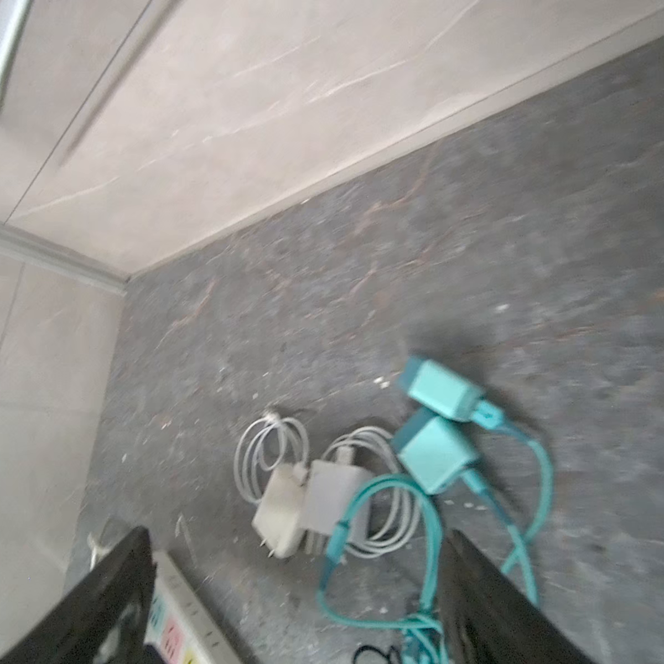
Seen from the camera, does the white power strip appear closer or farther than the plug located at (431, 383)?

farther

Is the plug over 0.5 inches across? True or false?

True

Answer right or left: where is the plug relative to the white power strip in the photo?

right

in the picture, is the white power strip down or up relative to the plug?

down

